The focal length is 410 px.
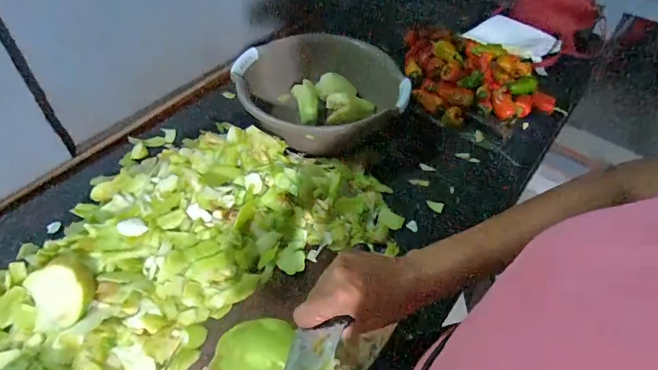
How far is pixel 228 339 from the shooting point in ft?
1.269

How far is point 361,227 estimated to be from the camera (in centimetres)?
76.6

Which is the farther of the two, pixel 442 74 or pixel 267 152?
pixel 442 74

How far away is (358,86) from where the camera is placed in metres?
1.098

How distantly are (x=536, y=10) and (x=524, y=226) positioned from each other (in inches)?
44.48

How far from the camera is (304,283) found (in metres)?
0.677

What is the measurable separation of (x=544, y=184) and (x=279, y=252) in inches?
24.15

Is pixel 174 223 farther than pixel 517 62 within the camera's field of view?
No

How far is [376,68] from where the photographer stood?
103.8 centimetres

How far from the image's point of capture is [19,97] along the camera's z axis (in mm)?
1324

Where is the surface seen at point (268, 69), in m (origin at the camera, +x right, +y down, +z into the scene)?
(-0.152, -0.291, 1.023)

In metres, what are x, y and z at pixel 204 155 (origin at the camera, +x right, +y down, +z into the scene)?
(-0.230, -0.054, 0.753)

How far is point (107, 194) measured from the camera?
0.776m

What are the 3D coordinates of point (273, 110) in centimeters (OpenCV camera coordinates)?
(-14.0, -19.0, 103.5)

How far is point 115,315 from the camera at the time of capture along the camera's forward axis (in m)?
0.596

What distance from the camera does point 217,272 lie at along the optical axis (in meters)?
0.657

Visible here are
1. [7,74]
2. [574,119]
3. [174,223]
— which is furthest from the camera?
[7,74]

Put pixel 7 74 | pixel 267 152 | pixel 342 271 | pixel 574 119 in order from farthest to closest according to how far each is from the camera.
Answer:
pixel 7 74 > pixel 574 119 > pixel 267 152 > pixel 342 271

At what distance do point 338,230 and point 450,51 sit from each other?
0.642m

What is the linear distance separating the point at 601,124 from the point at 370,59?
63.4 centimetres

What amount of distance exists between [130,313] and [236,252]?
17.7 centimetres

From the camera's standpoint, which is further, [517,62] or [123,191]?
[517,62]

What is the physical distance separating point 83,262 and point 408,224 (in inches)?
22.27
